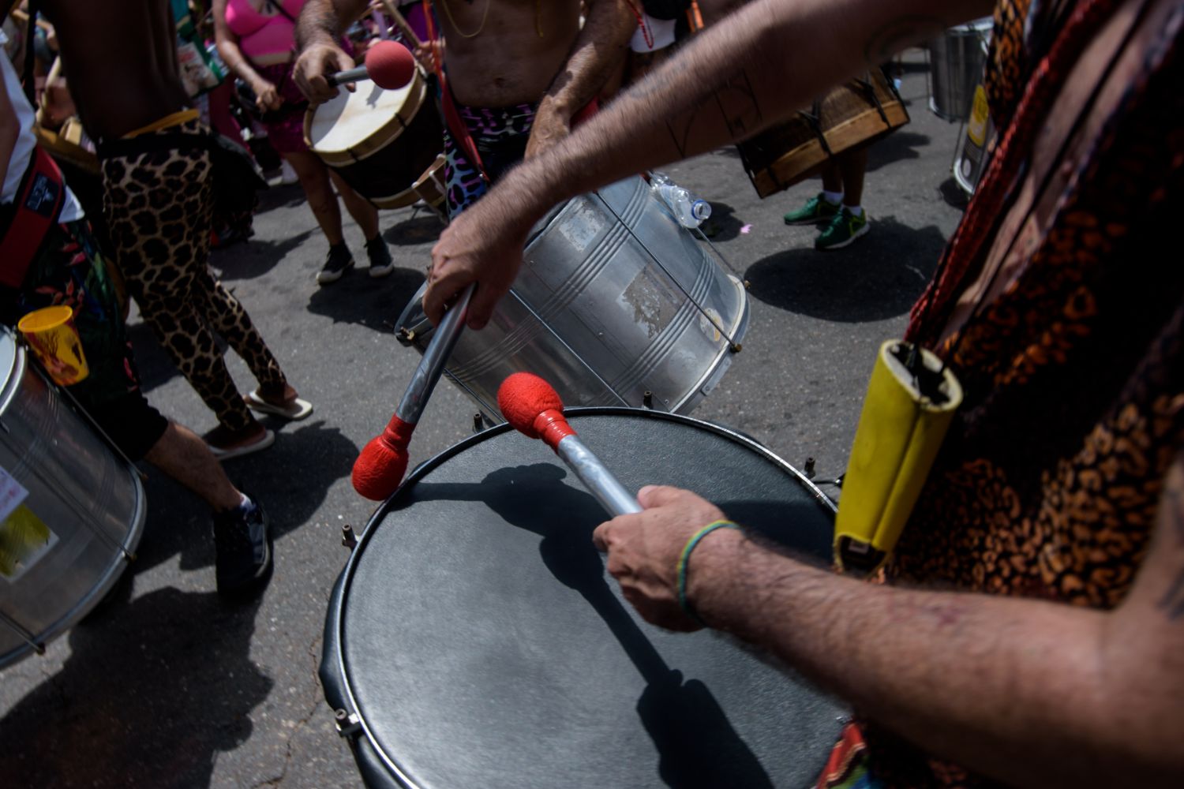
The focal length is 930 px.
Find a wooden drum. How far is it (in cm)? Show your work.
Location: (823, 132)
Endpoints: (748, 174), (895, 92)
Span in pixels = sqrt((895 - 748)^2 + (174 - 92)^2) = 168 px
Physical span ≈ 38.3 cm
Depth = focal length * physical span / span in pixels = 930 * 38.3 / 168 = 212.0 cm
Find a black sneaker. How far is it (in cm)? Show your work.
Location: (241, 549)
Endpoints: (237, 594), (249, 500)
Span in pixels = sqrt((249 - 237)^2 + (594 - 500)^2) = 95 px
Physical span ≈ 16.9 cm
Depth = focal length * physical span / span in pixels = 930 * 16.9 / 95 = 165.4 cm
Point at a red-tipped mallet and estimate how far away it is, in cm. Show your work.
Location: (402, 422)
Endpoints: (365, 495), (471, 286)
Span in pixels = sqrt((471 - 365)^2 + (495 - 286)^2) = 234 px
Physical span ≈ 25.5 cm
Depth = focal length * physical span / span in pixels = 930 * 25.5 / 234 = 101.3 cm
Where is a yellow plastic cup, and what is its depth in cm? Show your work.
Location: (56, 343)
Endpoints: (37, 310), (77, 383)
Span in pixels = sqrt((77 - 37)^2 + (383 - 310)^2) = 83 px
Physical span ≈ 11.5 cm
Depth = focal length * physical span / span in pixels = 930 * 11.5 / 83 = 128.9 cm
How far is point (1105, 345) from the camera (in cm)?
58.0
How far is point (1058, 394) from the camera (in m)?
0.599
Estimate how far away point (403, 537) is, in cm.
100.9
